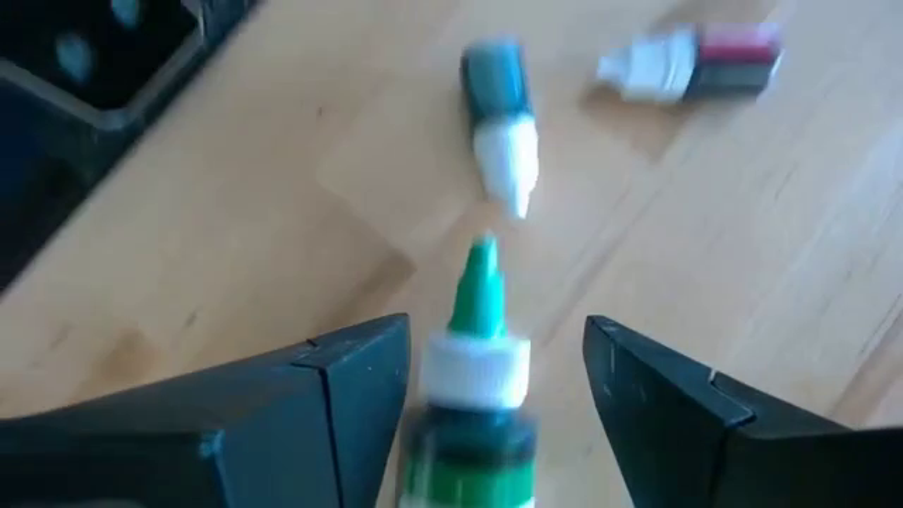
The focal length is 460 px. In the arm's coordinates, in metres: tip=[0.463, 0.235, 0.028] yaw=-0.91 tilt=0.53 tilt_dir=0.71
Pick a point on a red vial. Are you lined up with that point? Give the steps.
Red vial: at (720, 64)
Where the gripper would land: (502, 332)
Error right in the image ≈ 0.061 m
Error up in the image ≈ 0.073 m
Image right, in the arm's axes = (cos(yaw), sin(yaw)) = (cos(-0.91), sin(-0.91)) = (0.614, -0.790)
Image up, in the arm's axes = (-sin(yaw), cos(yaw)) = (0.790, 0.614)
Move = error right * image right + error up * image up = 0.061 * (0.614, -0.790) + 0.073 * (0.790, 0.614) = (0.095, -0.003) m
Target = tip + move = (0.463, 0.235) + (0.095, -0.003) = (0.558, 0.232) m
Distance to move = sqrt(0.095^2 + (-0.003)^2) = 0.095 m
Lined up (within 0.02 m)? 0.095 >= 0.02, so no
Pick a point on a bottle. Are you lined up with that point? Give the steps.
Bottle: at (479, 381)
Where the gripper would land: (502, 332)
Error right in the image ≈ -0.006 m
Error up in the image ≈ -0.011 m
Image right, in the arm's axes = (cos(yaw), sin(yaw)) = (cos(-0.91), sin(-0.91)) = (0.614, -0.790)
Image up, in the arm's axes = (-sin(yaw), cos(yaw)) = (0.790, 0.614)
Move = error right * image right + error up * image up = -0.006 * (0.614, -0.790) + (-0.011) * (0.790, 0.614) = (-0.012, -0.002) m
Target = tip + move = (0.463, 0.235) + (-0.012, -0.002) = (0.451, 0.233) m
Distance to move = sqrt((-0.012)^2 + (-0.002)^2) = 0.012 m
Lined up (within 0.02 m)? 0.012 < 0.02, so yes
